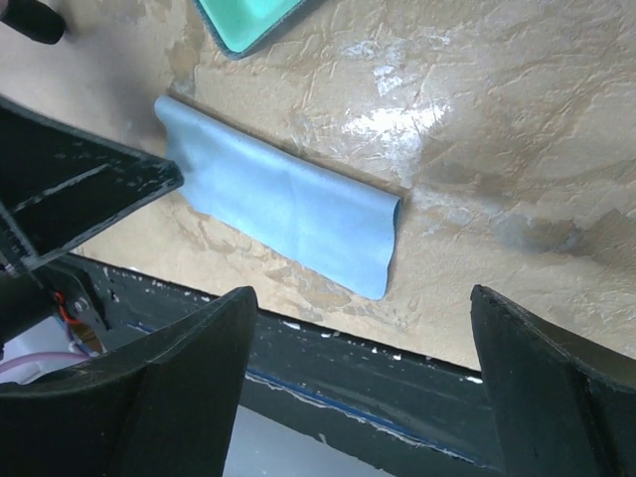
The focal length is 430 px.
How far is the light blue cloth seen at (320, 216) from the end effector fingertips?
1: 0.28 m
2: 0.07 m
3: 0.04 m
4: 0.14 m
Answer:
2
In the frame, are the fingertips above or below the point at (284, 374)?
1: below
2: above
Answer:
2
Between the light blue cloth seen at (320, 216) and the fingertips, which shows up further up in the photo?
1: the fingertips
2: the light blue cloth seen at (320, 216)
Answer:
2
